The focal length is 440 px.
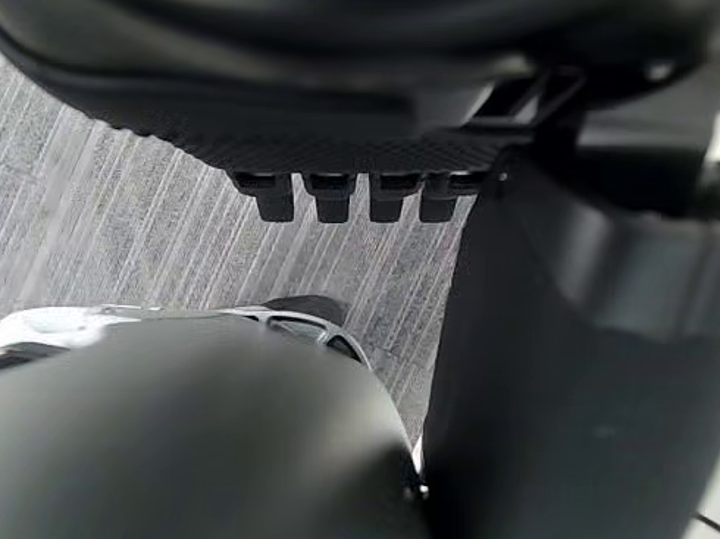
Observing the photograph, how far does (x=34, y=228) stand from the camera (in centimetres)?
60.6

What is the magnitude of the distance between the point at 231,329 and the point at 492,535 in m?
0.07

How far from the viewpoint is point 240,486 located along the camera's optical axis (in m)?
0.06

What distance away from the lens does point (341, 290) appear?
63.6 cm

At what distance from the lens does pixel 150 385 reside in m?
0.07

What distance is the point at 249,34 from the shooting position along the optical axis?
0.04 m

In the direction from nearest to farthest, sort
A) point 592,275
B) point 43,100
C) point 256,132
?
point 592,275
point 256,132
point 43,100

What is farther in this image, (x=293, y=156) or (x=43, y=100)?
(x=43, y=100)

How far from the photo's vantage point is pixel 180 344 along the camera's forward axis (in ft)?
0.28

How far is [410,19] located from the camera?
44mm

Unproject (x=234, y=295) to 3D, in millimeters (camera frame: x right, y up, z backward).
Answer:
(-179, -38, -622)

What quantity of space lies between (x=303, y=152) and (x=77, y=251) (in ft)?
2.17

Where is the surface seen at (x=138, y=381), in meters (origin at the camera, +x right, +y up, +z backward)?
(-0.037, -0.019, -0.072)

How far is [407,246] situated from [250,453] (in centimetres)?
58.8

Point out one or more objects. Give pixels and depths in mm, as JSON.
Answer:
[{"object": "grey striped floor", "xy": [6, 215], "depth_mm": 603}]

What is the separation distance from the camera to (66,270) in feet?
2.00

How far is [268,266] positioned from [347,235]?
0.12 metres

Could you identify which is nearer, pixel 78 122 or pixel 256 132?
pixel 256 132
